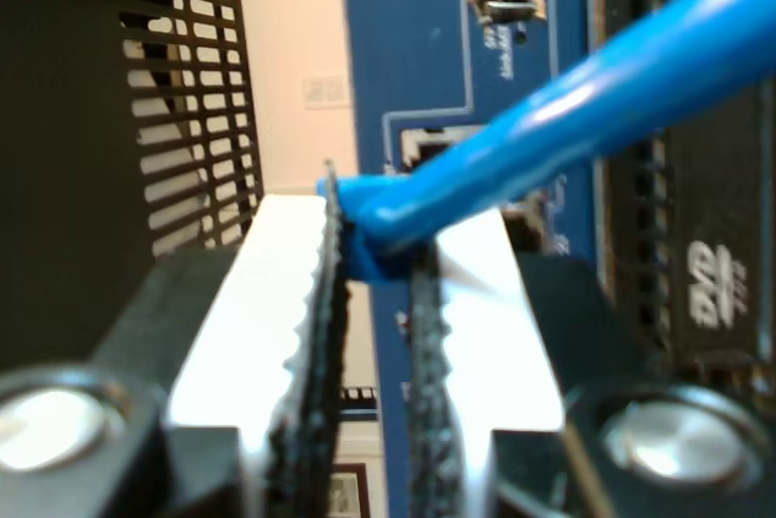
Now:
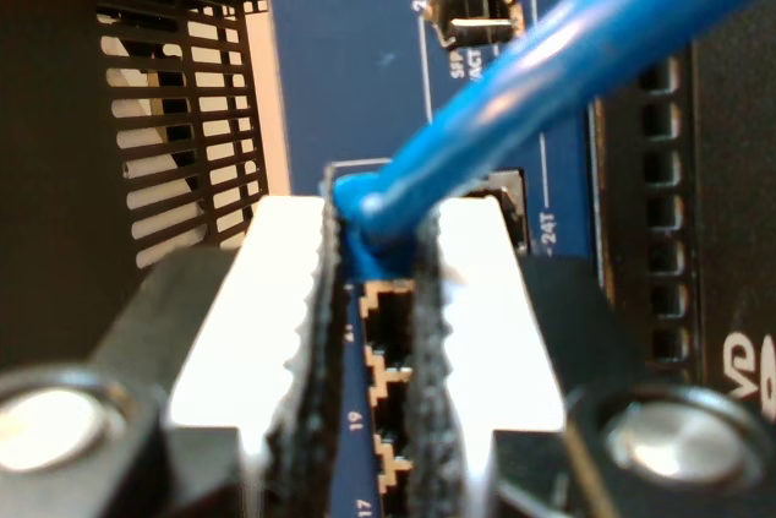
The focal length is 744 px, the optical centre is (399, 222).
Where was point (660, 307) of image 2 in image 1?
[641, 224]
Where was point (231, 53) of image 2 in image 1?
[227, 29]
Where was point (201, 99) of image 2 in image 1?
[202, 73]
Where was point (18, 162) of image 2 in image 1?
[50, 125]
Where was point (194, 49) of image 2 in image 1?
[196, 25]
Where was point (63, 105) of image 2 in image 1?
[86, 74]
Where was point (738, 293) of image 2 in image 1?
[700, 212]
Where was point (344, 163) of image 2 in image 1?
[398, 113]
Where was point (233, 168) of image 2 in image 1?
[229, 140]
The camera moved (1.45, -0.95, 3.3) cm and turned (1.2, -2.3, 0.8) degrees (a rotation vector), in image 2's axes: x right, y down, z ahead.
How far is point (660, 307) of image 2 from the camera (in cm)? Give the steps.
In image 1: (641, 224)
Lens distortion: small
Corrected for the turn = (641, 224) rotated by (-1.2, 2.3, -0.8) degrees = (675, 236)
Disparity in y = 236 - 307 = -71 px
Pixels from centre = 236 - 222 = 14 px
Depth = (focal length × move down - pixels from centre × move ahead) / disparity = (744 × (-0.95) - 14 × 3.3) / (-71) = (-706.8 - 46.2) / (-71) = -753 / (-71) = 10.6 cm
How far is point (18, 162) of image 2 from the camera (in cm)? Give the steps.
In image 1: (50, 125)
Lens distortion: small
Corrected for the turn = (50, 125) rotated by (-1.2, 2.3, -0.8) degrees = (85, 147)
Disparity in x = 85 - 18 = 67 px
Pixels from centre = 85 - 399 = -314 px
Depth = (focal length × move right - pixels from centre × move ahead) / disparity = (744 × 1.45 - (-314) × 3.3) / 67 = (1078.8 - (-1036.2)) / 67 = 2115 / 67 = 31.6 cm
